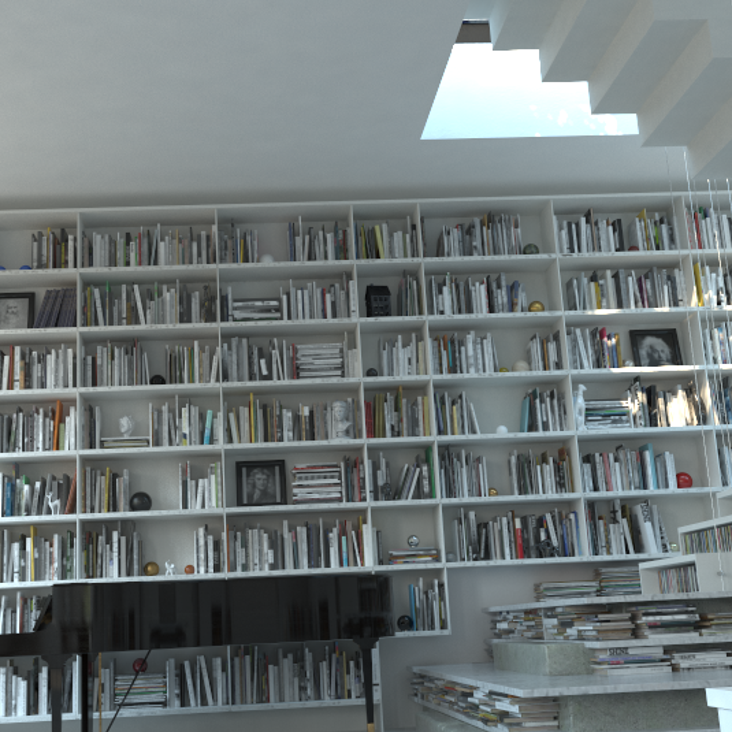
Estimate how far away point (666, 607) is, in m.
5.156
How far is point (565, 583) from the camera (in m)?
7.188
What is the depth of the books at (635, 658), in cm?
496.7
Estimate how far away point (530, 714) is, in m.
4.516
